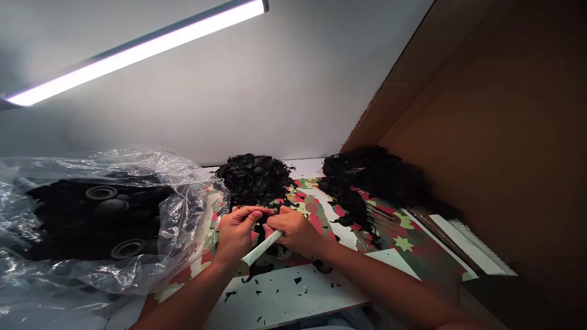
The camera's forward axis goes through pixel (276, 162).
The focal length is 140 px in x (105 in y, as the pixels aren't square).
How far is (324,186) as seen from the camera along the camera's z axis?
0.452 metres

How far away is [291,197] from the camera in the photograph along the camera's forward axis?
0.437m

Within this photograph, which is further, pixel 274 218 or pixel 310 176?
pixel 310 176

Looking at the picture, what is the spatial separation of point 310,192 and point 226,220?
28.2 cm

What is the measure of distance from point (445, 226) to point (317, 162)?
1.312 feet

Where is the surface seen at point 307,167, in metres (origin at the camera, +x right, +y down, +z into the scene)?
(0.122, 0.028, 0.558)

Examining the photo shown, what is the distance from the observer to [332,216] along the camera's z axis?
0.388 metres

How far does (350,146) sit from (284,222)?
47.7 centimetres

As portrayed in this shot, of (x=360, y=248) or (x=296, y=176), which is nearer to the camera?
(x=360, y=248)

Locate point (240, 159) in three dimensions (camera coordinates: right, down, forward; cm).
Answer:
(-12.3, -1.4, 49.5)

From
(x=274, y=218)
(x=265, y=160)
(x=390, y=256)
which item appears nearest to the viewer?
(x=274, y=218)

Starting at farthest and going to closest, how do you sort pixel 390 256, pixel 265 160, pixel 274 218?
pixel 265 160 → pixel 390 256 → pixel 274 218

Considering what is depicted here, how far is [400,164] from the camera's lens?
0.462 m

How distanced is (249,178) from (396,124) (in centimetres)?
54.4

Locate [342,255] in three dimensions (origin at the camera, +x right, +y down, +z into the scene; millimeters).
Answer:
(115, 214, 247)

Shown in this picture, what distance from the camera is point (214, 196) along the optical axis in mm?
429

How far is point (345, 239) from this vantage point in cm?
33.9

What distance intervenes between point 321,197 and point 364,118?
0.370m

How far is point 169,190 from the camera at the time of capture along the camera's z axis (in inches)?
12.24

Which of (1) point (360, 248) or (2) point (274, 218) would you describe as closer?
(2) point (274, 218)

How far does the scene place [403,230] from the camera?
1.194 ft

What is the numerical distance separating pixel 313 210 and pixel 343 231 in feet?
0.298

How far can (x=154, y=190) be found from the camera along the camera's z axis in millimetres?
300
